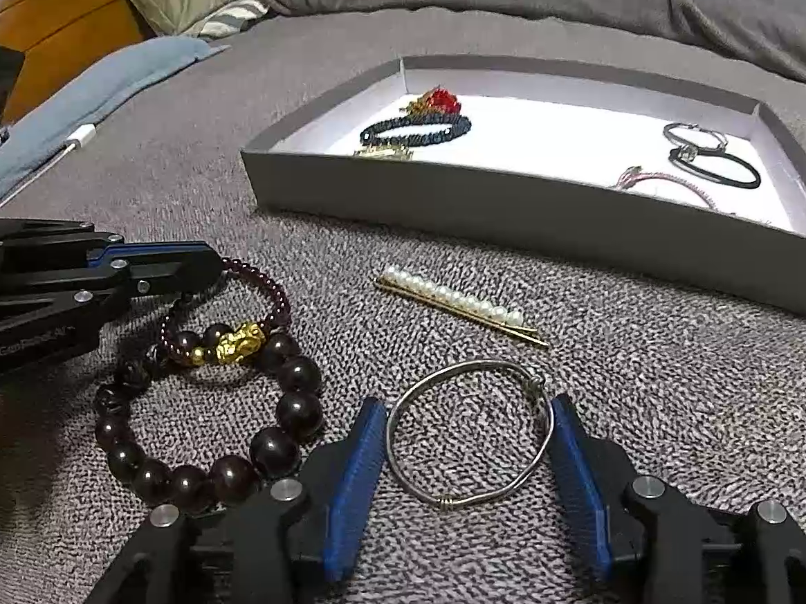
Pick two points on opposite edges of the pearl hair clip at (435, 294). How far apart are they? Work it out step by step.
Physical size ≈ 6.2 cm
Edge pixels: (380, 274), (537, 331)
Size in the image = √((537 - 380)² + (331 - 274)²) = 167 px
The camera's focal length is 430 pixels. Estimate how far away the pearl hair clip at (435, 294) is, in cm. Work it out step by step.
Depth = focal length × physical size / size in the image = 430 × 6.2 / 167 = 16.0 cm
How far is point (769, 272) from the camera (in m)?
0.131
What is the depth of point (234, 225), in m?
0.204
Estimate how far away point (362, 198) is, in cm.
18.0
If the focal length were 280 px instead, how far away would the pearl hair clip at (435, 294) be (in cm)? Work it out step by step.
Depth = focal length × physical size / size in the image = 280 × 6.2 / 167 = 10.4 cm
